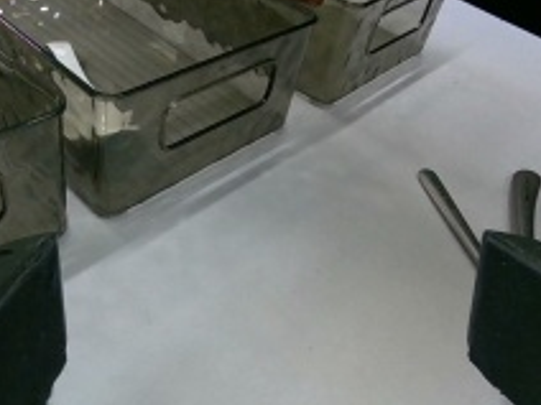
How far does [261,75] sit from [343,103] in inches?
4.31

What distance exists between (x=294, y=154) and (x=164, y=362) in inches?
6.68

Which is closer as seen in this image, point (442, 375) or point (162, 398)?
point (162, 398)

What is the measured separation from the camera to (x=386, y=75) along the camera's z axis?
1.485 ft

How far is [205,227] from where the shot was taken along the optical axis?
29.4 cm

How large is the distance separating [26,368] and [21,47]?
0.703ft

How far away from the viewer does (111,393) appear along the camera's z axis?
21.7 centimetres

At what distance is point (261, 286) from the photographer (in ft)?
0.900

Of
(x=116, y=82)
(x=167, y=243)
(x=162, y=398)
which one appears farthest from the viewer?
(x=116, y=82)

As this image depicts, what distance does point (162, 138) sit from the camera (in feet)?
0.899

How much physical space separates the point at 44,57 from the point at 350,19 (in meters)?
0.194

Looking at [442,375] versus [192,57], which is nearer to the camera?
[442,375]

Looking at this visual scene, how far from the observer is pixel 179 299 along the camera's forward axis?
0.258 meters

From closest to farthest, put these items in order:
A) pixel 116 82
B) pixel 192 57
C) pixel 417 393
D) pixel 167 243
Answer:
pixel 417 393, pixel 167 243, pixel 116 82, pixel 192 57

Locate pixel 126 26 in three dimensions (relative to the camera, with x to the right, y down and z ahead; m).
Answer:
(-0.112, -0.136, 0.425)

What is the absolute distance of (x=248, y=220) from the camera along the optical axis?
1.002 ft

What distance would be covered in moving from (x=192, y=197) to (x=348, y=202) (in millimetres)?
93

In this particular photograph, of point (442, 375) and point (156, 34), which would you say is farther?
point (156, 34)

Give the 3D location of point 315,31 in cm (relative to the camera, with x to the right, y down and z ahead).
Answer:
(2.8, -11.2, 37.2)

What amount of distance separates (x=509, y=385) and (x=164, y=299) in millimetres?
188

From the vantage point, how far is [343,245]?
1.007 feet

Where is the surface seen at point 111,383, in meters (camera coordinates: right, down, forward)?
(-0.066, 0.075, 0.220)

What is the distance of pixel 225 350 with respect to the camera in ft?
0.801
